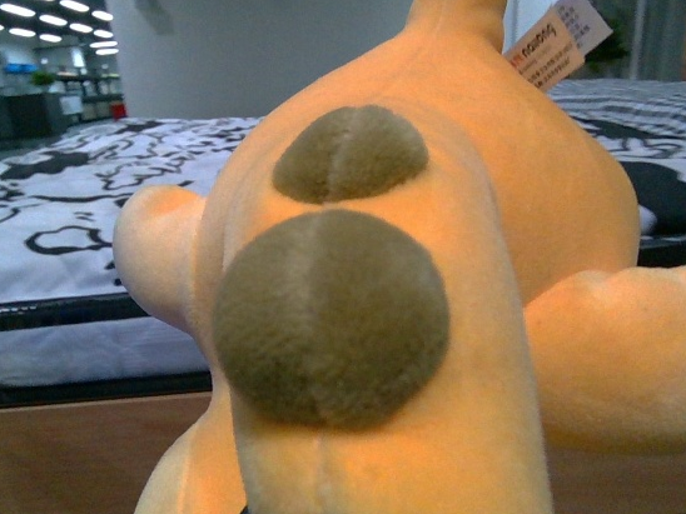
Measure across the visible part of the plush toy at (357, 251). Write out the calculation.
Actual size ≈ 15.8 cm
Opposite edges: (115, 251), (636, 251)
Apparent size = 636 - 115 = 521 px
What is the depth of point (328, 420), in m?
0.06
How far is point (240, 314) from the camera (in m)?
0.07
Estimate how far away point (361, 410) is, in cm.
6.1
